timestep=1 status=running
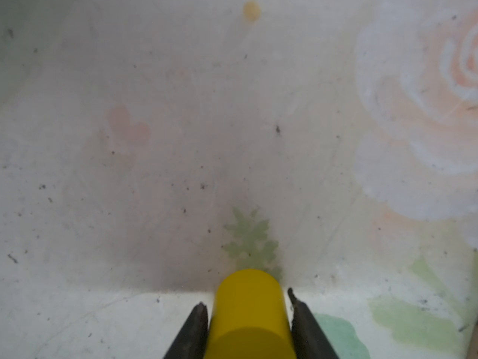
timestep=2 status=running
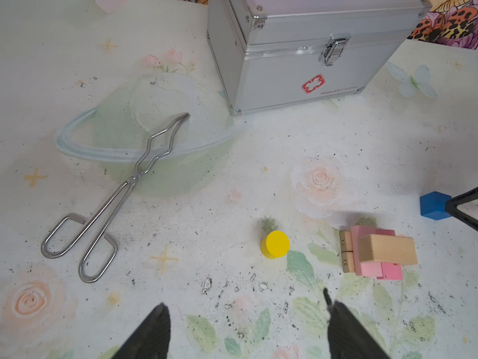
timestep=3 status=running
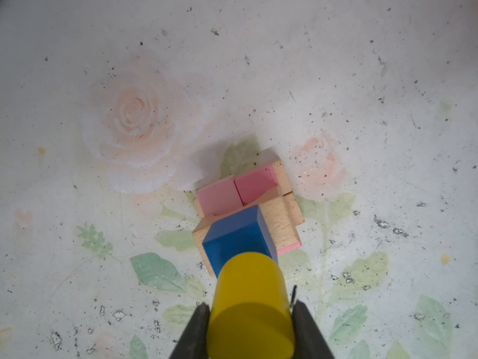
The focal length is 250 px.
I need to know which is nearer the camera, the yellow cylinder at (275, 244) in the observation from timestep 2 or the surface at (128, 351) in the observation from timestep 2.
surface at (128, 351) in the observation from timestep 2
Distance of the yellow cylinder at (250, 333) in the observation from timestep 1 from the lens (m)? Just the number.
0.077
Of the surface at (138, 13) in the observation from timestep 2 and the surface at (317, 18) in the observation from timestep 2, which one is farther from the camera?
surface at (138, 13) in the observation from timestep 2
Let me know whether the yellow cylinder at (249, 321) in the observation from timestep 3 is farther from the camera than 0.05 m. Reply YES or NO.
YES
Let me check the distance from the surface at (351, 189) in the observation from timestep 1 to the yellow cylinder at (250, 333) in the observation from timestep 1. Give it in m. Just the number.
0.061
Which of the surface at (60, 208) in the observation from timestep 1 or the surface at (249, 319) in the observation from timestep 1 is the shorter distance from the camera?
surface at (249, 319) in the observation from timestep 1
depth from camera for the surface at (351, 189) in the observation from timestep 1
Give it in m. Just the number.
0.097
